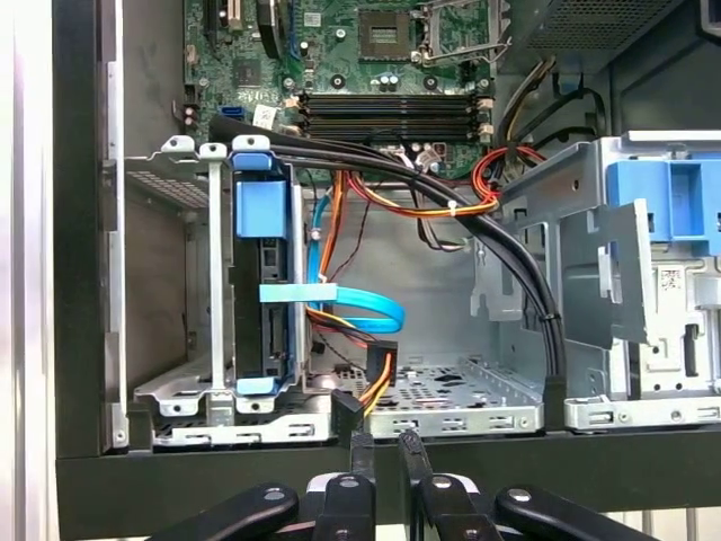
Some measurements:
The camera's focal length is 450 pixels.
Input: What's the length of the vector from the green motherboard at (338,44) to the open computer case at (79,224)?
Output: ~25.5 centimeters
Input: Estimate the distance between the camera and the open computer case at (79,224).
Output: ~18.9 centimeters
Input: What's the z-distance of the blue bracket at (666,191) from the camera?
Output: ~20.6 centimeters
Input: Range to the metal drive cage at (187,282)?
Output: ~35.5 centimeters
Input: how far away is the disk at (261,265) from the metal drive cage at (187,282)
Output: ~16.9 centimeters
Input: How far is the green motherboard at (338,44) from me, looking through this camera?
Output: ~35.5 centimeters
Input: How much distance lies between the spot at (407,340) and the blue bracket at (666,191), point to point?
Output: ~21.6 centimeters
